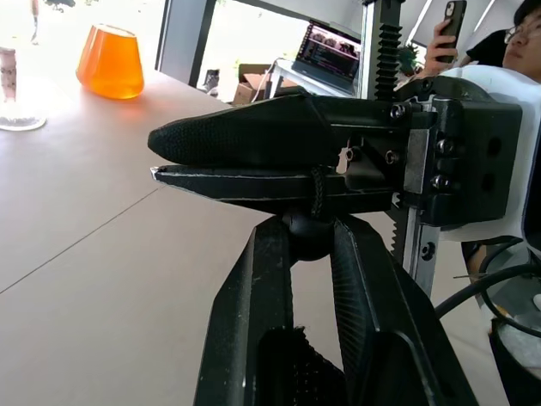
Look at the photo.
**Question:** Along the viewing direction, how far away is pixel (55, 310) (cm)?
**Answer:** 23.7 cm.

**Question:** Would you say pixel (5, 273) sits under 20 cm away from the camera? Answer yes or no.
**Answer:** No.

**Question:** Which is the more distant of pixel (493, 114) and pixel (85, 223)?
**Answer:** Pixel (85, 223).

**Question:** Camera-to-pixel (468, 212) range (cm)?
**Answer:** 10.9 cm.

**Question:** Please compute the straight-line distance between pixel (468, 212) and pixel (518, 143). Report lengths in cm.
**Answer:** 2.8 cm.

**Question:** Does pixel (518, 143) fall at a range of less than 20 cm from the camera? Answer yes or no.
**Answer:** Yes.

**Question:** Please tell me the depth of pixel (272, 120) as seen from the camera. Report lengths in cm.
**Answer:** 8.8 cm.

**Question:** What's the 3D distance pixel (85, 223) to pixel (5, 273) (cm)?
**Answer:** 7.7 cm.

